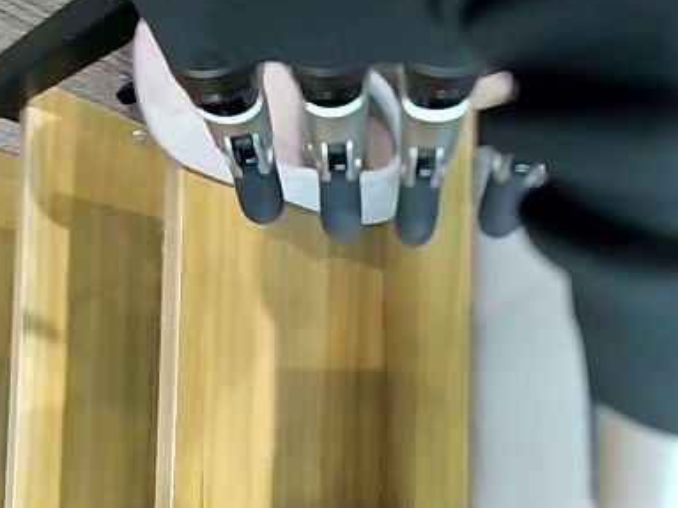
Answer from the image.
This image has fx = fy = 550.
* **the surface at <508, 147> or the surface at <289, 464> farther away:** The surface at <289, 464>
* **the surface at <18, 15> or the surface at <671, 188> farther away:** The surface at <18, 15>
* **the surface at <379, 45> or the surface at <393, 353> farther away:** The surface at <393, 353>
